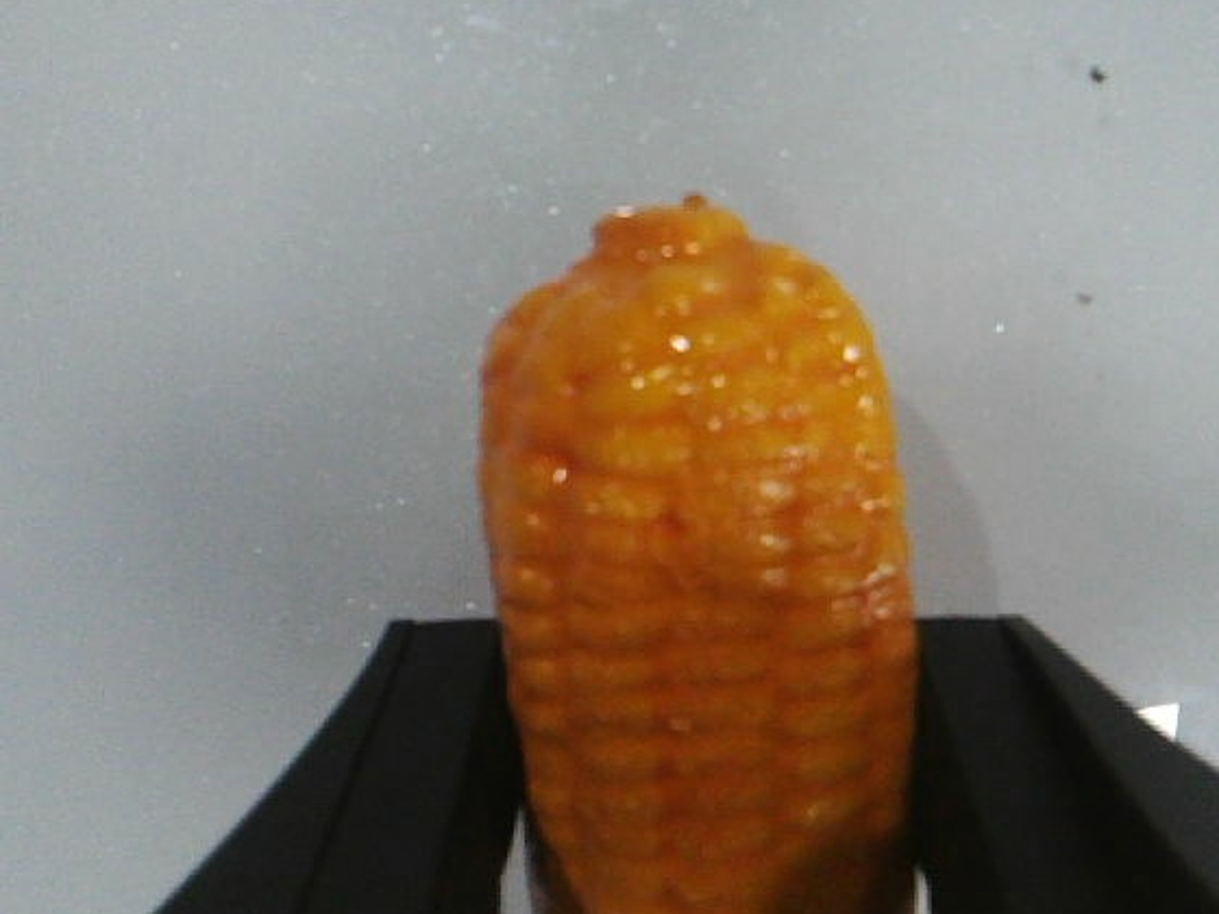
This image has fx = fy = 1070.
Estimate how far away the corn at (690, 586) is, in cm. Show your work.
Real size: about 3.6 cm
Edge pixels: (502, 602), (905, 569)
Size in the image = sqrt((905 - 502)^2 + (602 - 569)^2) = 404 px
Distance = focal length * real size / size in the image = 1070 * 3.6 / 404 = 9.5 cm
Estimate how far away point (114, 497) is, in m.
0.152
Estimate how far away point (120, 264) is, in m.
0.150
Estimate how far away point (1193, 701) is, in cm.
13.5
